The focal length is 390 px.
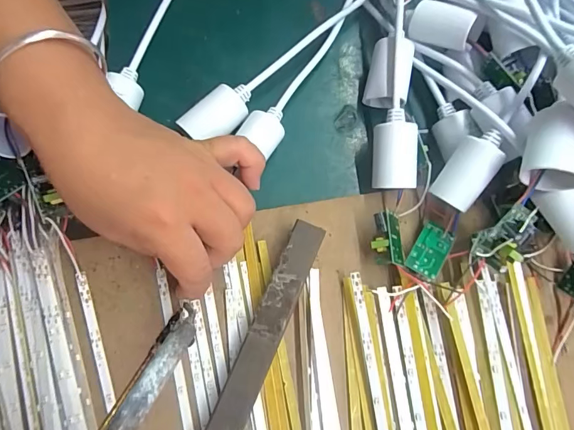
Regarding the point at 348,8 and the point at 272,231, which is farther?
the point at 348,8

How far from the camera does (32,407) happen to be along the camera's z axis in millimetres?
222

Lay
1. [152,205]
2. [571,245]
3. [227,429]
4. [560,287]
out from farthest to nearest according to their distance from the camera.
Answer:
1. [560,287]
2. [571,245]
3. [227,429]
4. [152,205]

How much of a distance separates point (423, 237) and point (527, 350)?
0.089 meters

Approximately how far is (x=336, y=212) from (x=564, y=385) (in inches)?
7.14

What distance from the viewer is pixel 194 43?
0.970 feet

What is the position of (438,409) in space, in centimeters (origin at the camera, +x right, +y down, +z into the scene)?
(8.9, 11.6, 23.9)

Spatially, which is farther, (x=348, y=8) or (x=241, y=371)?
(x=348, y=8)

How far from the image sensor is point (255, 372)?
22.7 centimetres

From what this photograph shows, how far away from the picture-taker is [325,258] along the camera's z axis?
10.48 inches

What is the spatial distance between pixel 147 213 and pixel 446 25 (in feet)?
0.774

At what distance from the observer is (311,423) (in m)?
0.240

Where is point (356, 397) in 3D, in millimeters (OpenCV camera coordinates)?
(42, 113, 246)

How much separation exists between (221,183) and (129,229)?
0.180ft

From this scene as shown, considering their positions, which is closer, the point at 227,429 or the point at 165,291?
the point at 227,429

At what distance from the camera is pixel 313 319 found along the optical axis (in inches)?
10.02

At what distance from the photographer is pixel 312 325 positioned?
25.4 centimetres

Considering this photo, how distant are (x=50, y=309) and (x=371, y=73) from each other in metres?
0.260

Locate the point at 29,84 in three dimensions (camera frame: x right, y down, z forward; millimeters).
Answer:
(-127, -65, 189)

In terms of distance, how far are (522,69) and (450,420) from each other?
0.226 meters

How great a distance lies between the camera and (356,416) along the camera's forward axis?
0.243 m

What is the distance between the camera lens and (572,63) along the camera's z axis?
210 mm

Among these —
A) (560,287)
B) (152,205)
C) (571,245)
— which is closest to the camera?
(152,205)
